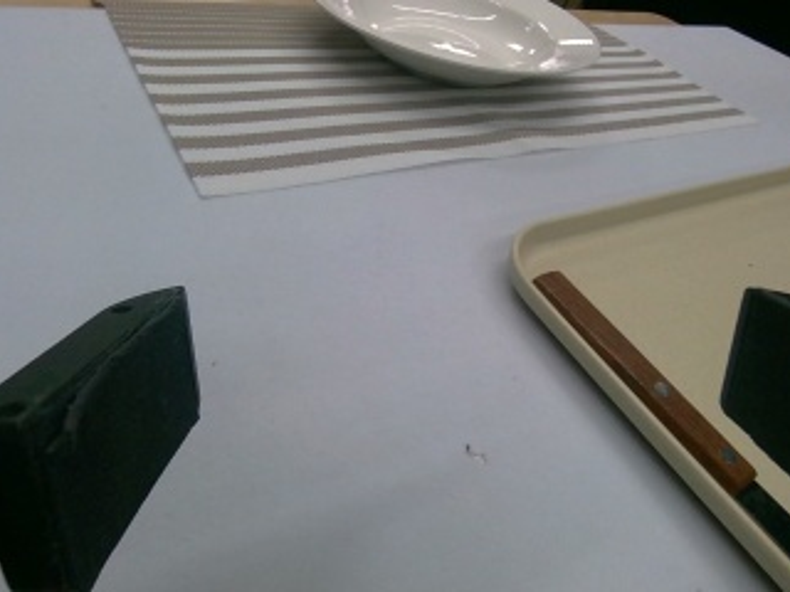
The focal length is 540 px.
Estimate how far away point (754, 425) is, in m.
0.087
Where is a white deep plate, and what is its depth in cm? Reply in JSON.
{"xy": [470, 43], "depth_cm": 41.0}
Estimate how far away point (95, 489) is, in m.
0.064
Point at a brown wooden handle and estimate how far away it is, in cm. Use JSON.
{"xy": [677, 413], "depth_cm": 17.6}
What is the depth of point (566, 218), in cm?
24.6
